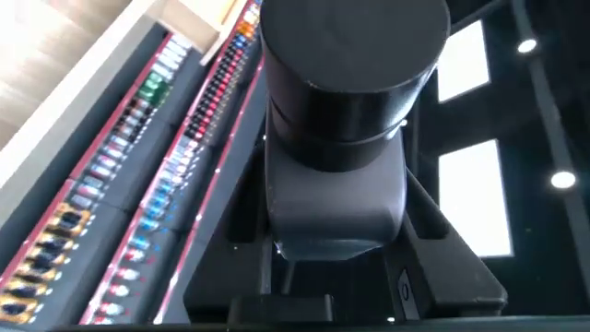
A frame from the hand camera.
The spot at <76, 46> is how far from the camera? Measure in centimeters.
65
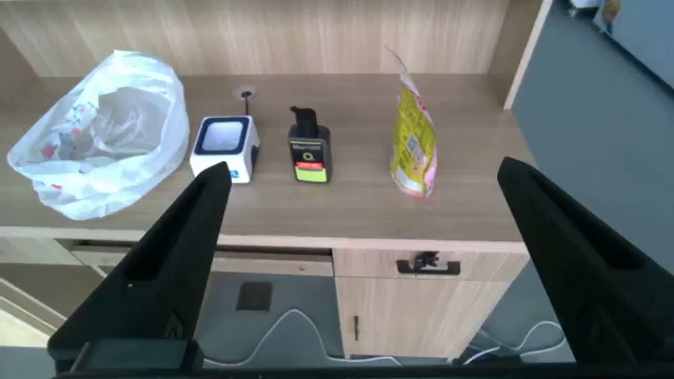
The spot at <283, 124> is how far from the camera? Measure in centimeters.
72
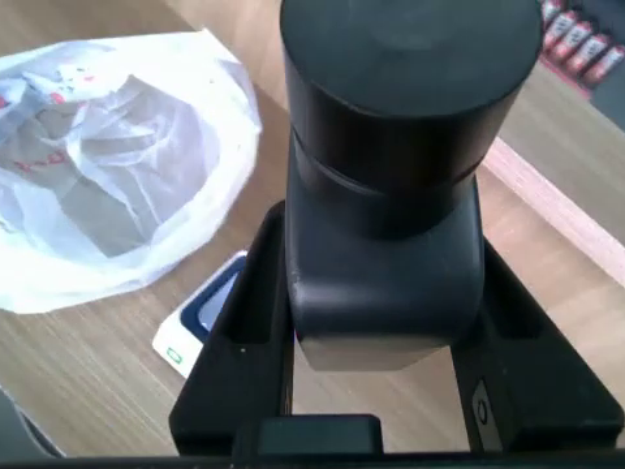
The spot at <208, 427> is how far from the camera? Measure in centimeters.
7
